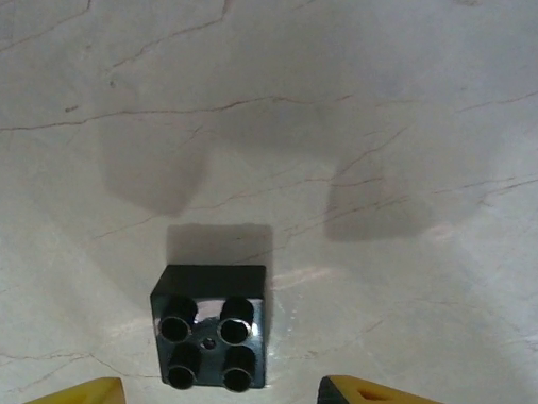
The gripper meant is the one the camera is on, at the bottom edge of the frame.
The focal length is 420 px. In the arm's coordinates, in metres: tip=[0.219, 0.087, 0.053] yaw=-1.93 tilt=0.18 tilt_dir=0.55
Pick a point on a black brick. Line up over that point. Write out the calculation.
Black brick: at (211, 326)
Going straight down, the gripper lands at: (232, 344)
Offset right in the image ≈ -0.006 m
Offset up in the image ≈ 0.003 m
Image right, in the arm's axes = (cos(yaw), sin(yaw)) = (cos(-1.93), sin(-1.93)) = (-0.352, -0.936)
Image up, in the arm's axes = (-sin(yaw), cos(yaw)) = (0.936, -0.352)
Move = offset right · image right + offset up · image up = -0.006 · (-0.352, -0.936) + 0.003 · (0.936, -0.352) = (0.005, 0.005) m
New position = tip + move = (0.219, 0.087) + (0.005, 0.005) = (0.224, 0.092) m
Distance to move = √(0.005² + 0.005²) = 0.007 m
Lined up already (within 0.02 m)? 0.007 < 0.02, so yes
